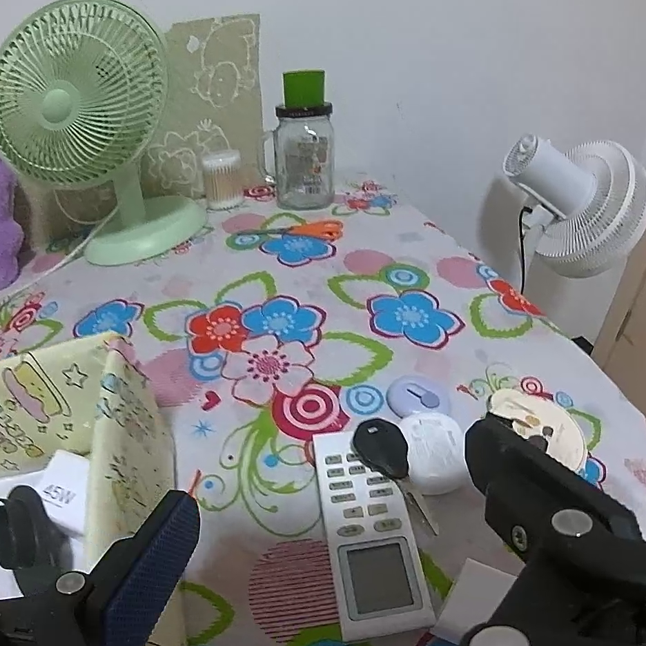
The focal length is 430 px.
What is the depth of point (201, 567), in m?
0.20
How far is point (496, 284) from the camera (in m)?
0.41
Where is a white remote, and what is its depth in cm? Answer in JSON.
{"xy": [382, 591], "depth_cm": 18.2}
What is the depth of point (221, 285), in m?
0.40
